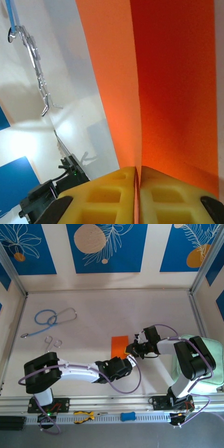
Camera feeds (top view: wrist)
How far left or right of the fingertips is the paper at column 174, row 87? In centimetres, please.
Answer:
1.6 cm right to line up with the paper at column 174, row 87.
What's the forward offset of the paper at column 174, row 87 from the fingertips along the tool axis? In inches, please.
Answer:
0.3 in in the pointing direction.
